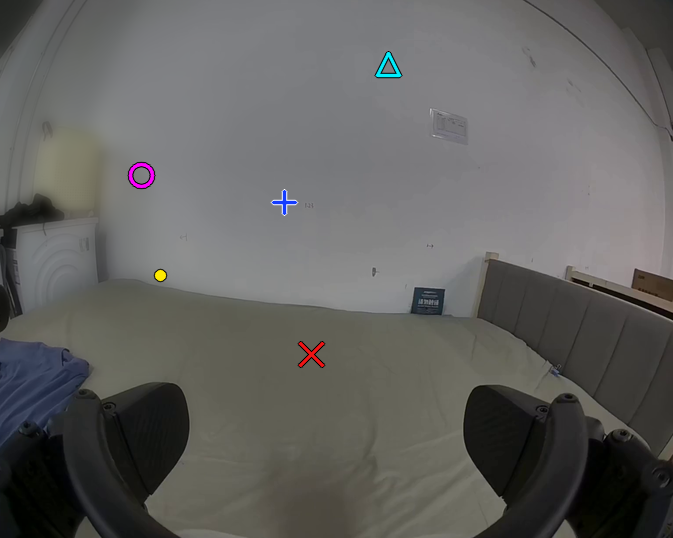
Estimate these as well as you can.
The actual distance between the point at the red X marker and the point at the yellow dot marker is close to 1011 millimeters.
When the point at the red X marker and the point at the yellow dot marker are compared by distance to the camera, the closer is the point at the red X marker.
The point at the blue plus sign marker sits 1110 millimeters from the camera.
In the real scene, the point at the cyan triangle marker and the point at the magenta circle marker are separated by 1468 millimeters, point to point.
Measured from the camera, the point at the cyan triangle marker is 986 millimeters away.
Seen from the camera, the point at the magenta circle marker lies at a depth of 1038 millimeters.
